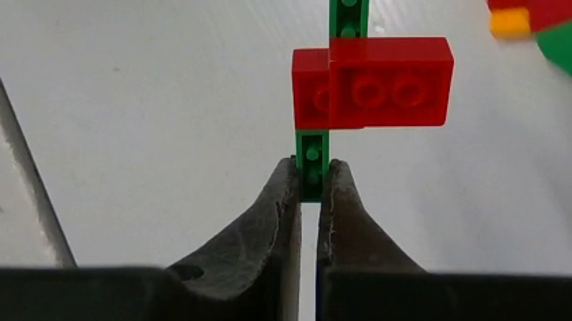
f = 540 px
1. Trading the positions of the green brick located at (568, 47) and the thin green lego located at (313, 143), which of them, the green brick located at (568, 47) or the thin green lego located at (313, 143), moves to the left?
the green brick
2. Sweeping across the image from its right edge, which of the red lego located at (388, 81) or the green brick located at (568, 47) would the gripper draw level with first?
the green brick
3. If pixel rows were numbered from the bottom of the photo upward, which of the thin green lego located at (313, 143) or the red lego located at (388, 81) would sit on a higher-numbered row?
the red lego
4. A list sorted from nearest to farthest from the camera puts the red lego located at (388, 81) before the green brick located at (568, 47). Is that order correct or wrong?
correct
5. If the green brick located at (568, 47) were moved to exactly where the red lego located at (388, 81) is, would it look bigger in the photo?
yes
